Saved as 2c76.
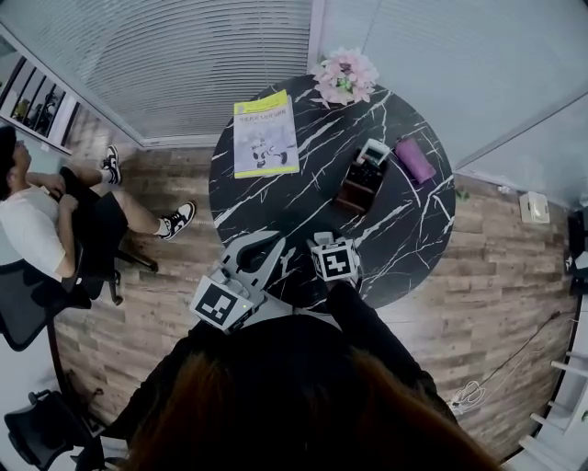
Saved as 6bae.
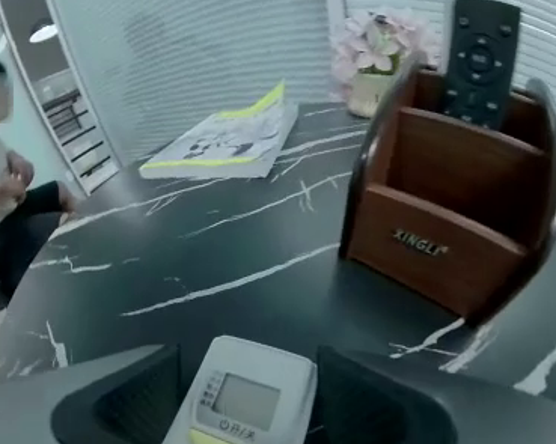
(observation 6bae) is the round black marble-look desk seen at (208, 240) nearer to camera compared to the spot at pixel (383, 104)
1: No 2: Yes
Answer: 1
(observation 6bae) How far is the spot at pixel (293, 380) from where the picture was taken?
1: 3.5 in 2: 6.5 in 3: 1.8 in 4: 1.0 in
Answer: 1
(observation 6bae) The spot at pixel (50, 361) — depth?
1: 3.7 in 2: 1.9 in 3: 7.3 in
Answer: 1
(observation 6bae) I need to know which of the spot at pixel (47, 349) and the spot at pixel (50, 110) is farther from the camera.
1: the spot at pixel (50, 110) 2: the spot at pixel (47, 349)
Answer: 1
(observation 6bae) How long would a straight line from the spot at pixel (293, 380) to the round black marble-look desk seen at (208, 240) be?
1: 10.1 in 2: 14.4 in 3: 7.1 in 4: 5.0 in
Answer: 4
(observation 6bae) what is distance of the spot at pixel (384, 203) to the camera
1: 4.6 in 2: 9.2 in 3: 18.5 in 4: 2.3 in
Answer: 1
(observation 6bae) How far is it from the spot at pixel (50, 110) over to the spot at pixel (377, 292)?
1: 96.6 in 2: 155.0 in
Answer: 1
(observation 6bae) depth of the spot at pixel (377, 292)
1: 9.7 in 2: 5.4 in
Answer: 2
